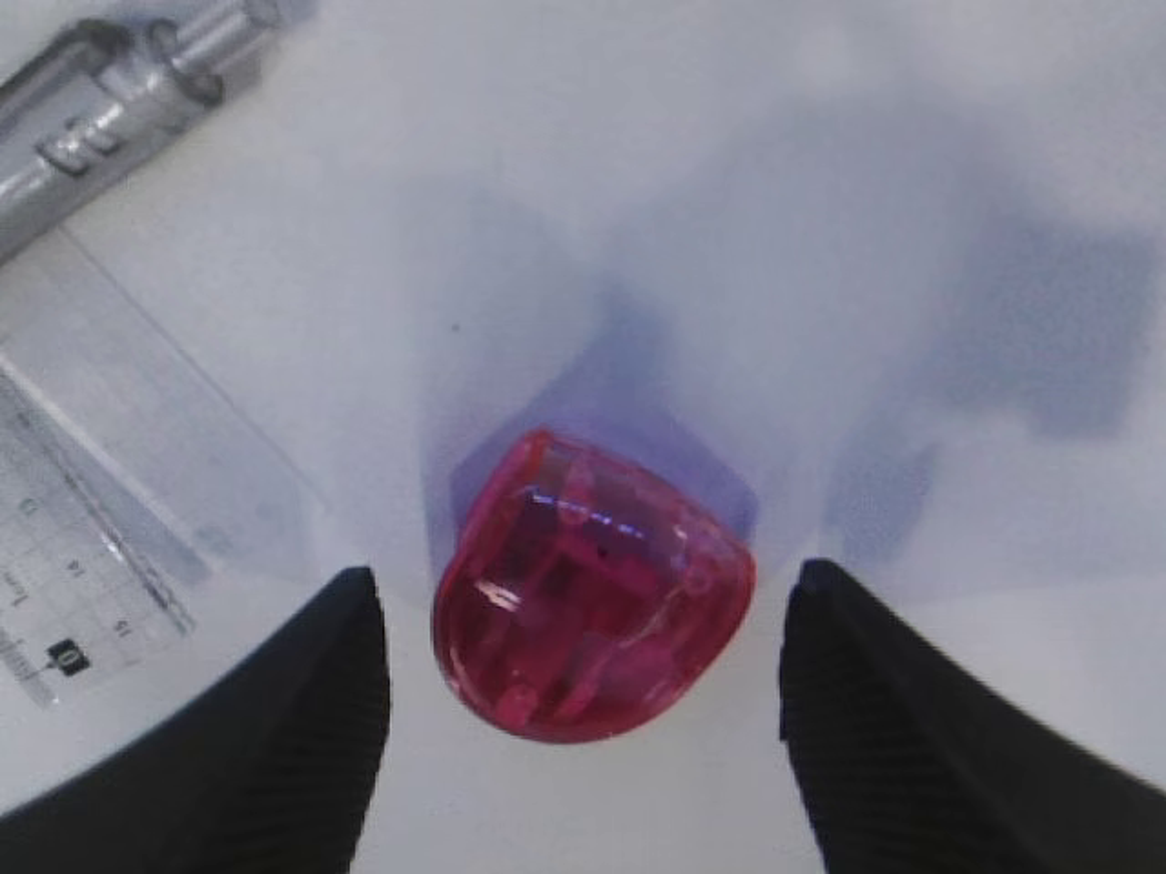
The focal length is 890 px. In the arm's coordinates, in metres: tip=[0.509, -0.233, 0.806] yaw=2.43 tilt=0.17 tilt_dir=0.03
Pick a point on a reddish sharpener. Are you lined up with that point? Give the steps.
Reddish sharpener: at (593, 592)
Going straight down, the gripper lands at: (577, 589)
Offset right in the picture ≈ 0.002 m
Offset up in the picture ≈ 0.002 m
Picture right, in the arm's axes = (cos(yaw), sin(yaw)) = (cos(2.43), sin(2.43)) = (-0.757, 0.653)
Picture up, in the arm's axes = (-sin(yaw), cos(yaw)) = (-0.653, -0.757)
Move = offset right * picture right + offset up * picture up = 0.002 * (-0.757, 0.653) + 0.002 * (-0.653, -0.757) = (-0.003, 0.000) m
Target = tip + move = (0.509, -0.233) + (-0.003, 0.000) = (0.506, -0.233) m
Distance to move = sqrt((-0.003)^2 + 0.000^2) = 0.003 m
Lined up (within 0.02 m)? 0.003 < 0.02, so yes
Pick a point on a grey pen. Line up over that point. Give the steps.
Grey pen: at (139, 82)
Going straight down, the gripper lands at: (577, 589)
Offset right in the picture ≈ -0.051 m
Offset up in the picture ≈ 0.062 m
Picture right, in the arm's axes = (cos(yaw), sin(yaw)) = (cos(2.43), sin(2.43)) = (-0.757, 0.653)
Picture up, in the arm's axes = (-sin(yaw), cos(yaw)) = (-0.653, -0.757)
Move = offset right * picture right + offset up * picture up = -0.051 * (-0.757, 0.653) + 0.062 * (-0.653, -0.757) = (-0.002, -0.080) m
Target = tip + move = (0.509, -0.233) + (-0.002, -0.080) = (0.507, -0.313) m
Distance to move = sqrt((-0.002)^2 + (-0.080)^2) = 0.080 m
Lined up before the move (within 0.02 m)? 0.080 >= 0.02, so no
